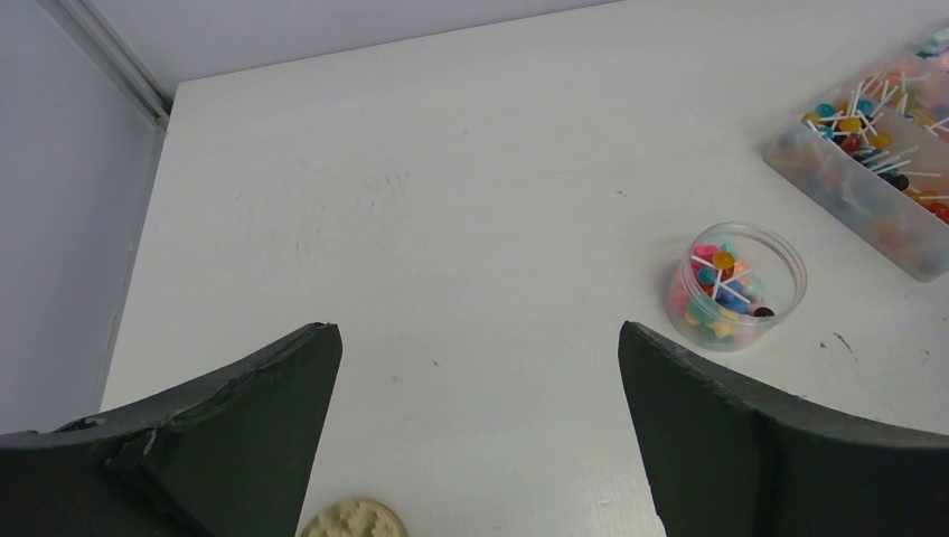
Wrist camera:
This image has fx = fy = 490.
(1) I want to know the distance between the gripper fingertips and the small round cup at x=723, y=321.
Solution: 0.266 meters
